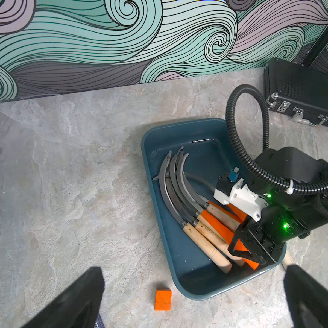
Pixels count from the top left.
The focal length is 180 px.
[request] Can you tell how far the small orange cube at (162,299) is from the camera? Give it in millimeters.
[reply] Looks like 341 mm.
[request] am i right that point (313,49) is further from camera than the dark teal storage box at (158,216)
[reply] Yes
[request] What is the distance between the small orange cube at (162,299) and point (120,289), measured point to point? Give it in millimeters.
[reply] Just about 84 mm.
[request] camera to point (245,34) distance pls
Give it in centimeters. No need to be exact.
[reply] About 57 cm from the camera.
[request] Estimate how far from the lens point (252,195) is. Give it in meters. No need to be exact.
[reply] Around 0.29 m.
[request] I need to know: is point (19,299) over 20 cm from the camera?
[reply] Yes
